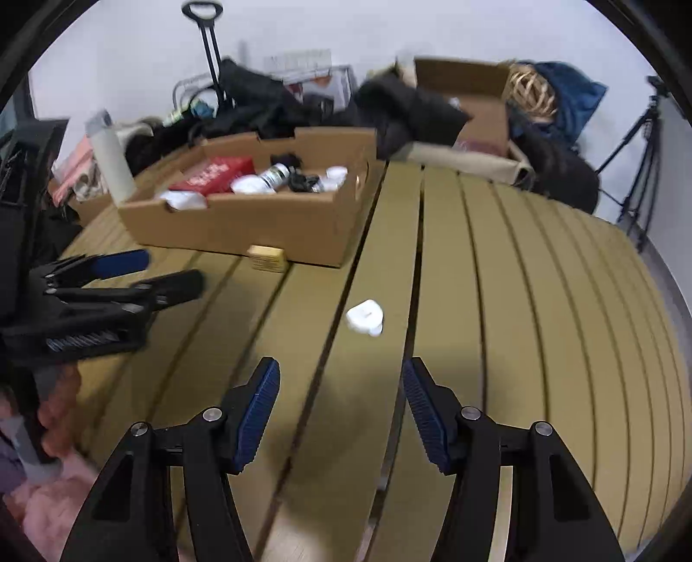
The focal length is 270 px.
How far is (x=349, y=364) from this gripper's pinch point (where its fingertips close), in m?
0.054

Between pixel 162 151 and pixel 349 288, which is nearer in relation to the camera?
pixel 349 288

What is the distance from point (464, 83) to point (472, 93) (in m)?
0.034

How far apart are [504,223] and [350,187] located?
20.5cm

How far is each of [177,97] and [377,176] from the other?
111.5cm

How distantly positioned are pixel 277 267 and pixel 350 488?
0.189 metres

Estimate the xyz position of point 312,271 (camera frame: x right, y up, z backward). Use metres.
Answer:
(-0.026, 0.020, -0.241)

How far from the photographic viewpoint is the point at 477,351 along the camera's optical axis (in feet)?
0.589

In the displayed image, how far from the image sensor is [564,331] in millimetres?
180

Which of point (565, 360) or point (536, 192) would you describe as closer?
point (565, 360)

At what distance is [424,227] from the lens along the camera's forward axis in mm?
278

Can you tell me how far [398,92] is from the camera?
1.079 ft

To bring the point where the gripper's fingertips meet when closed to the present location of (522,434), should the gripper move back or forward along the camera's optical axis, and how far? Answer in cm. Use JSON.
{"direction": "back", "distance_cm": 7.2}

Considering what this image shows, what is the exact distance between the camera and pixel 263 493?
124mm

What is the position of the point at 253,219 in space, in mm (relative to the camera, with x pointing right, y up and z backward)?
(-76, 64, -217)

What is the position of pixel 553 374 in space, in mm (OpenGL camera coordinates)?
(171, -66, -157)

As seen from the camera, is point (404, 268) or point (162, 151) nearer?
point (404, 268)

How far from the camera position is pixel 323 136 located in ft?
1.113

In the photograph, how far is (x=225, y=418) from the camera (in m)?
0.071

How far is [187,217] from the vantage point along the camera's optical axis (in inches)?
9.23

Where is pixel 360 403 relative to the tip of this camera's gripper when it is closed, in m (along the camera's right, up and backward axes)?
(0.011, -0.035, -0.034)

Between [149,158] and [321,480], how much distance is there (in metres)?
0.838

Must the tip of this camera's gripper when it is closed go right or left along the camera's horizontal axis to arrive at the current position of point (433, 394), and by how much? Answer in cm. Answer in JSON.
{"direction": "right", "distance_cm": 2.9}

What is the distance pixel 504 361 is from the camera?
17.1cm

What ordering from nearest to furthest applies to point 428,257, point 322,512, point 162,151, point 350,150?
point 322,512 → point 428,257 → point 350,150 → point 162,151

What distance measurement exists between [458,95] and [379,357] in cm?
56.6

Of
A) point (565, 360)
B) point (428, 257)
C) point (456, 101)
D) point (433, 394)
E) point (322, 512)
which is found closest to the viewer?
point (433, 394)
